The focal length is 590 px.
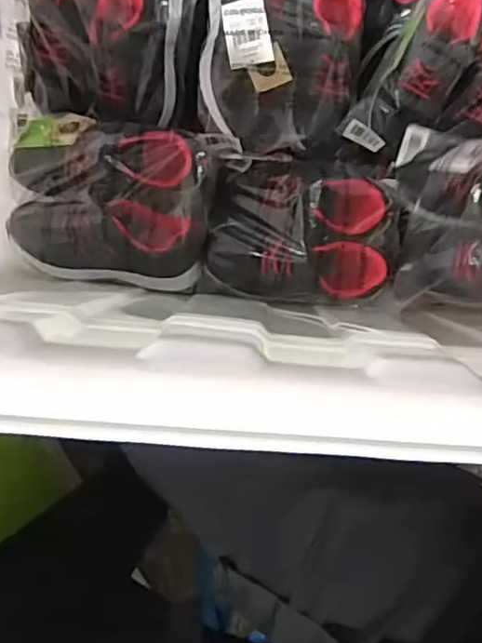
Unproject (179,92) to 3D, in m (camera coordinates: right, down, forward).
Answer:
(-0.070, -0.284, 0.723)

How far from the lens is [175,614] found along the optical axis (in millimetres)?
508

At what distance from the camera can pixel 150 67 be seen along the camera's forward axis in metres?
0.682

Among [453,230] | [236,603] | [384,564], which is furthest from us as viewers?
[453,230]

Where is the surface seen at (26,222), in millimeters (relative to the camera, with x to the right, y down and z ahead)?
(-242, -120, 727)

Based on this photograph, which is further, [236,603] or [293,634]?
[236,603]

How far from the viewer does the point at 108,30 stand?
0.645 metres

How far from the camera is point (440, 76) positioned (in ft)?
2.083

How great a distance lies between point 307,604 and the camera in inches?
16.11

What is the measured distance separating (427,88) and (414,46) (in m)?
0.052

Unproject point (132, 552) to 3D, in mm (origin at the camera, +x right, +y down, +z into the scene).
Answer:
(-115, 261, 722)

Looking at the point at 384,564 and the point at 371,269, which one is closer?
the point at 384,564

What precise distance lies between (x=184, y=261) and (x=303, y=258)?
5.30 inches

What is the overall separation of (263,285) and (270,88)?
0.224 metres

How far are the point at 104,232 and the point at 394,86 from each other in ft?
1.205

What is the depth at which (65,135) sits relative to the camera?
2.235 ft

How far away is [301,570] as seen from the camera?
1.349 feet

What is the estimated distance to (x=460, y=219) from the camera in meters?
0.550

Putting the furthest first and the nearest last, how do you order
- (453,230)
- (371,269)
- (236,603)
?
1. (371,269)
2. (453,230)
3. (236,603)

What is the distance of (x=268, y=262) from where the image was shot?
66.5cm

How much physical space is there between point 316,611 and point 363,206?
0.423m

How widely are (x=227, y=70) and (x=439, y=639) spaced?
577 millimetres

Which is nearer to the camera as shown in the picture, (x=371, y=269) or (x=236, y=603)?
(x=236, y=603)
